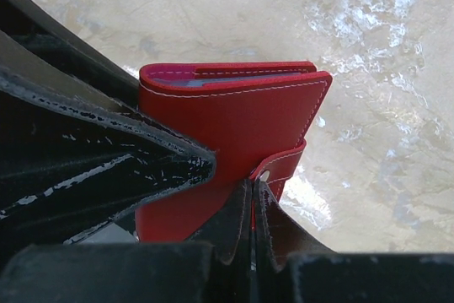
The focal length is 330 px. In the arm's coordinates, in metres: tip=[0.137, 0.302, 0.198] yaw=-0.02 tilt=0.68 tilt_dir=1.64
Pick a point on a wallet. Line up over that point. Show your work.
Wallet: pixel (251, 111)
Where the gripper would land: (269, 130)
Error right in the image ≈ 0.000 m
Error up in the image ≈ 0.036 m
Image right, in the arm's axes = (cos(yaw), sin(yaw)) = (cos(-0.02), sin(-0.02)) = (1.000, -0.020)
Image up, in the arm's axes = (-sin(yaw), cos(yaw)) = (0.020, 1.000)
Move = error right × image right + error up × image up = 0.000 × (1.000, -0.020) + 0.036 × (0.020, 1.000) = (0.001, 0.036) m
Goal = tip + move = (0.137, 0.302) + (0.001, 0.036) = (0.138, 0.338) m
Length of the move = √(0.001² + 0.036²) = 0.036 m
Lined up to begin with (within 0.02 m)? 0.036 ≥ 0.02, so no
